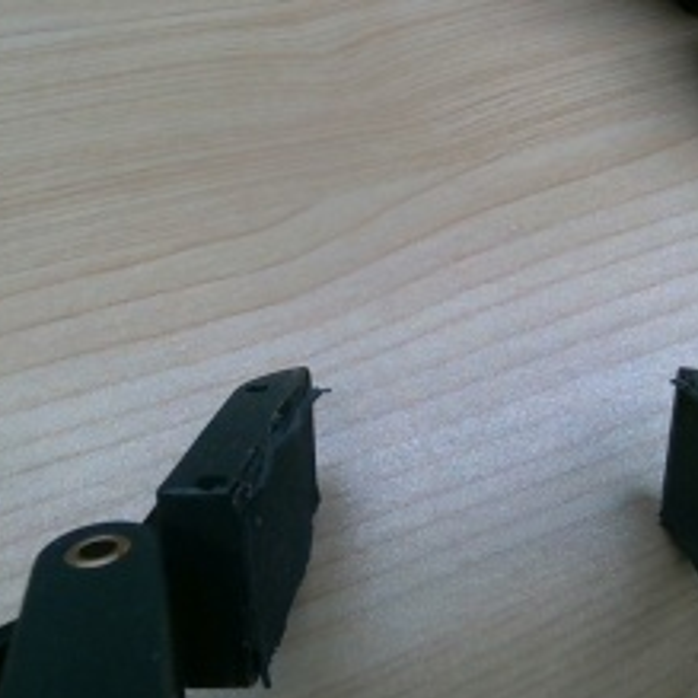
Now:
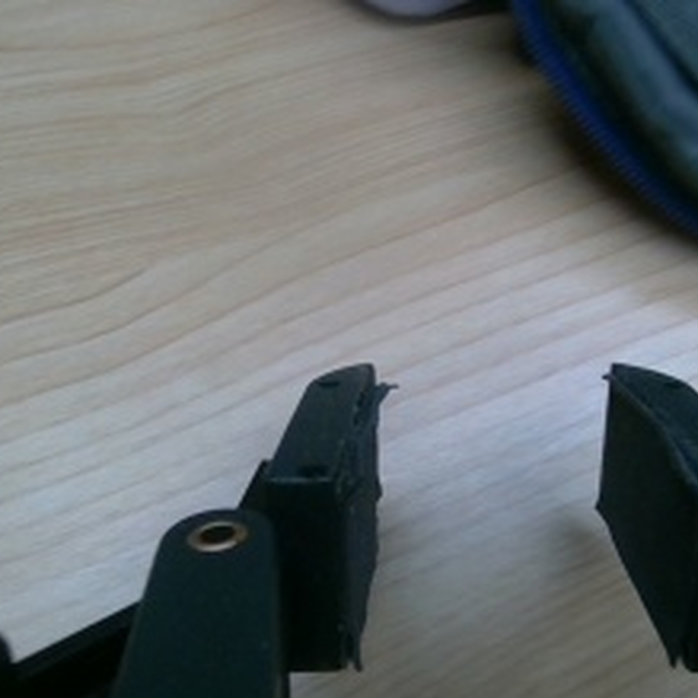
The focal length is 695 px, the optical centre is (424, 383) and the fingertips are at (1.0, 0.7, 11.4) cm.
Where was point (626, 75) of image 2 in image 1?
out of view
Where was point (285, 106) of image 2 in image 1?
[440, 49]
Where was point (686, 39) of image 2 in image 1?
out of view
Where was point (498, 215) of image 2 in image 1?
[669, 161]
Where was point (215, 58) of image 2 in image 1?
[366, 1]
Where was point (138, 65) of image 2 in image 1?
[294, 5]
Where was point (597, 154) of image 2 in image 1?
out of view
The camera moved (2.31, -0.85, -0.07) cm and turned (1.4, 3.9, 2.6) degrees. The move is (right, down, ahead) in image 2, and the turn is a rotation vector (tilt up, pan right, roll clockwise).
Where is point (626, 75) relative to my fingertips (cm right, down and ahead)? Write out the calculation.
Match in image 1: out of view, so can't triangulate
Depth ~ 13.4 cm
Right of the camera = (x - centre x) * depth / focal length = (626 - 424) * 13.4 / 695 = 3.9 cm
Down from the camera = (y - centre y) * depth / focal length = (75 - 383) * 13.4 / 695 = -5.9 cm
Offset = (right, down, depth) - fingertips = (3.9, -5.9, 13.4) - (1.0, 0.7, 11.4) = (2.9, -6.6, 2.0) cm
Between the fingers? no
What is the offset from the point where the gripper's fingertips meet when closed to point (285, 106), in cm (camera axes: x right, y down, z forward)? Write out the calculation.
Match in image 1: (440, 49)
Lens distortion: small
With the camera's turn undone = (440, 49) rotated by (-1.4, -3.9, -2.6) degrees = (378, 70)
Disparity in x = 378 - 285 = 93 px
Pixels from centre = 378 - 424 = -46 px
Depth = (focal length * move right - pixels from centre * move ahead) / disparity = (695 * 2.31 - (-46) * (-0.07)) / 93 = (1605.45 - 3.22) / 93 = 1602.23 / 93 = 17.2 cm
Right of the camera = (x - centre x) * depth / focal length = (285 - 424) * 17.2 / 695 = -3.4 cm
Down from the camera = (y - centre y) * depth / focal length = (106 - 383) * 17.2 / 695 = -6.9 cm
Offset = (right, down, depth) - fingertips = (-3.4, -6.9, 17.2) - (1.0, 0.7, 11.4) = (-4.4, -7.6, 5.8) cm
Between the fingers? no
